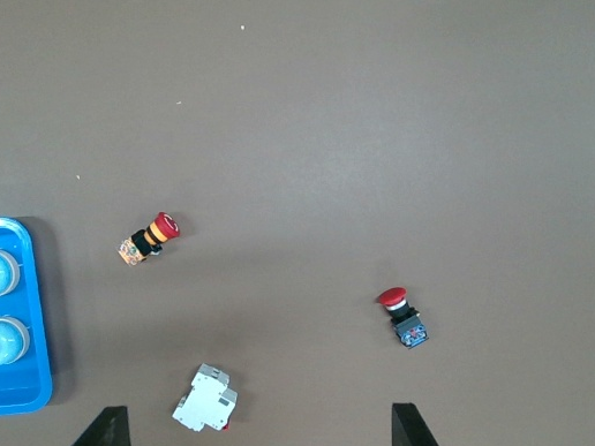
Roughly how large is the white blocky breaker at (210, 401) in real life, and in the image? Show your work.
Actual size ~ 8.4 cm
Endpoints: (195, 430), (226, 373)
Apparent size = sqrt((226 - 195)**2 + (430 - 373)**2) = 65 px
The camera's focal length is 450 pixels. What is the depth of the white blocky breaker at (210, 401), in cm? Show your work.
Distance from the camera = focal length * actual size / apparent size = 450 * 8.4 / 65 = 58.2 cm
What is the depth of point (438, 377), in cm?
63.5
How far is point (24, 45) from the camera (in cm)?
57.5
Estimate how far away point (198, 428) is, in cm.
59.8
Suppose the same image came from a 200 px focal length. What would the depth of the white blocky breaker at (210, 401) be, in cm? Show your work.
Distance from the camera = focal length * actual size / apparent size = 200 * 8.4 / 65 = 25.8 cm
